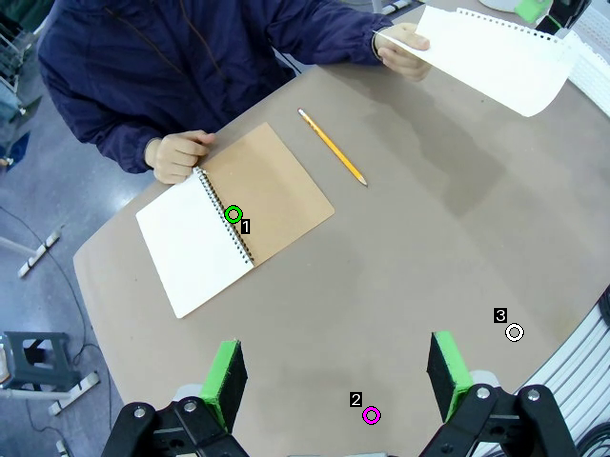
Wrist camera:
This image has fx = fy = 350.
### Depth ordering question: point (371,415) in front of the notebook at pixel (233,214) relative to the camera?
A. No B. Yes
B

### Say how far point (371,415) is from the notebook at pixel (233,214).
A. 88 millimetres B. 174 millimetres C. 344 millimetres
C

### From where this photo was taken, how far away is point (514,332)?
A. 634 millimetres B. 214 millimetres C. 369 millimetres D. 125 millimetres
C

